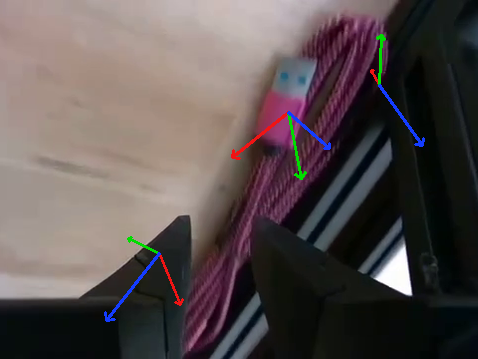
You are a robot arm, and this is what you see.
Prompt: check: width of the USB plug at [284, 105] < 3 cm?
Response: Yep.

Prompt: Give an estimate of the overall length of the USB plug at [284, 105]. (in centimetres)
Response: Roughly 3.2 cm.

